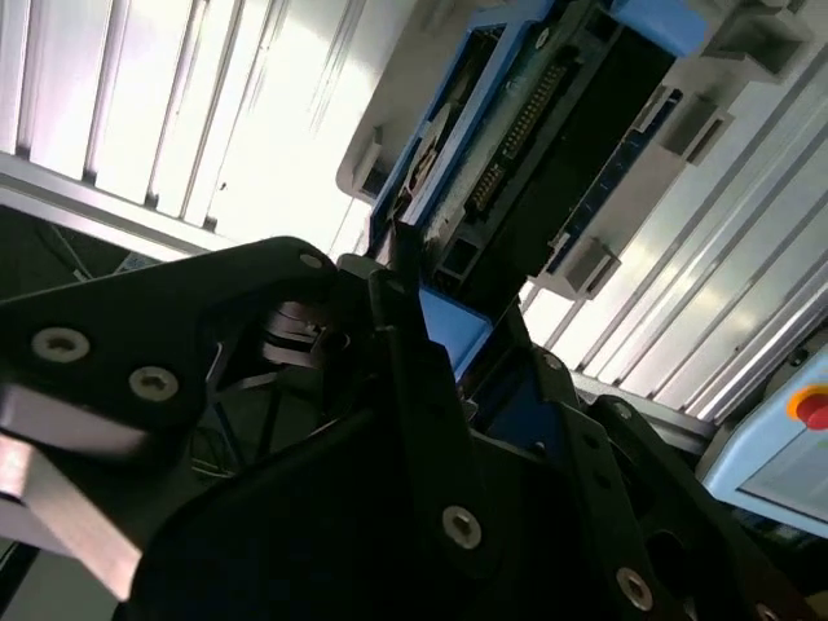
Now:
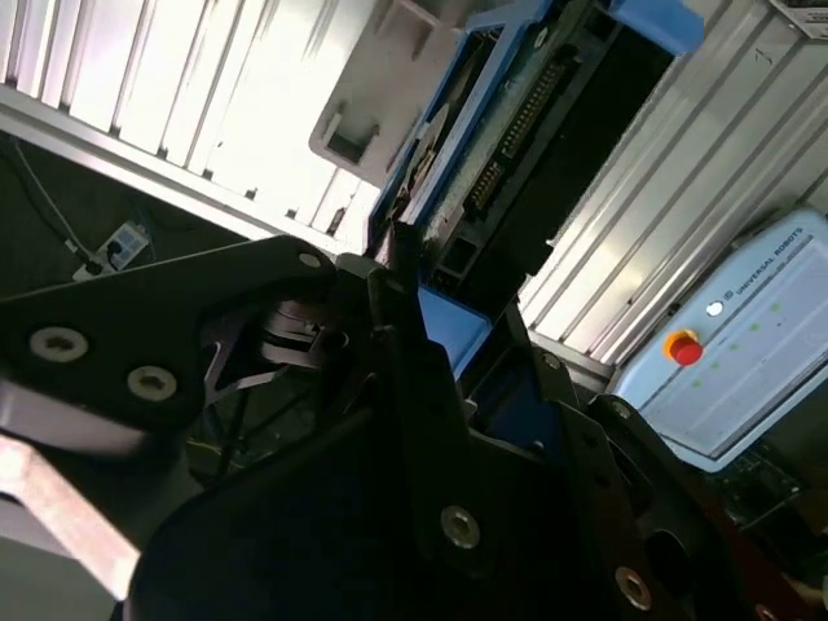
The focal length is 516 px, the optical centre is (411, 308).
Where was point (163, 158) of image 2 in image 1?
[153, 208]
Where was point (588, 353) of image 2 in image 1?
[682, 410]
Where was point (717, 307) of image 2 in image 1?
out of view
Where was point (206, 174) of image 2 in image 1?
[208, 223]
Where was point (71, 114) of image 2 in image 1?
[32, 158]
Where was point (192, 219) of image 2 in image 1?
hidden
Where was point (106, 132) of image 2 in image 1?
[78, 178]
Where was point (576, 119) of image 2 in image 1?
moved
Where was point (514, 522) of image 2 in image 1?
on the gripper
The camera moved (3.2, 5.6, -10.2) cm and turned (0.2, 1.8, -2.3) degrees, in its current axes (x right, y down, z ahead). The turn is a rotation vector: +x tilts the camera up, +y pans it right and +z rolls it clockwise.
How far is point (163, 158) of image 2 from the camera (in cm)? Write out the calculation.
Match in image 1: (153, 208)
Lens distortion: small
Without the rotation = (153, 208) rotated by (-0.2, -1.8, 2.3) degrees = (137, 197)
Disparity in y = 197 - 158 = 39 px
Pixels from centre = 197 - 308 = -111 px
Depth = (focal length × move down - pixels from centre × move ahead) / disparity = (516 × 5.6 - (-111) × (-10.2)) / 39 = (2889.6 - 1132.2) / 39 = 1757.4 / 39 = 45.1 cm
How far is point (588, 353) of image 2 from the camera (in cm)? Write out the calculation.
Match in image 1: (682, 410)
Lens distortion: small
Without the rotation = (682, 410) rotated by (-0.2, -1.8, 2.3) degrees = (658, 421)
Disparity in x = 658 - 588 = 70 px
Pixels from centre = 658 - 411 = 247 px
Depth = (focal length × move right - pixels from centre × move ahead) / disparity = (516 × 3.2 - 247 × (-10.2)) / 70 = (1651.2 - (-2519.4)) / 70 = 4170.6 / 70 = 59.6 cm
